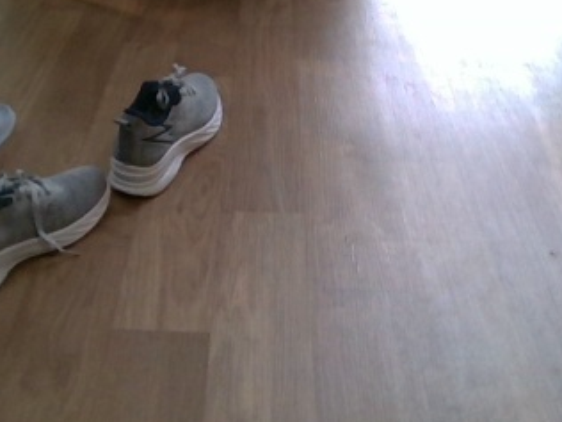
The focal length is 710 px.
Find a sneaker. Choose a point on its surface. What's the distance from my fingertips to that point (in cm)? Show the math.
Where the fingertips would meet: pixel (283, 301), depth ≈ 10.0 cm
Sneaker: pixel (175, 114), depth ≈ 92.5 cm
Ahead = object depth - fingertip depth = 92.5 - 10.0 = 82.5 cm
Right of the fingertips ≈ -7.7 cm
Down from the fingertips ≈ -5.8 cm
Straight-line distance = √(ahead² + right² + down²) = √(82.5² + (-7.7)² + (-5.8)²) = 83.1 cm
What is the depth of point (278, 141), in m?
1.039
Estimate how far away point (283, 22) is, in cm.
139.7
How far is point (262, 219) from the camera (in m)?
0.889
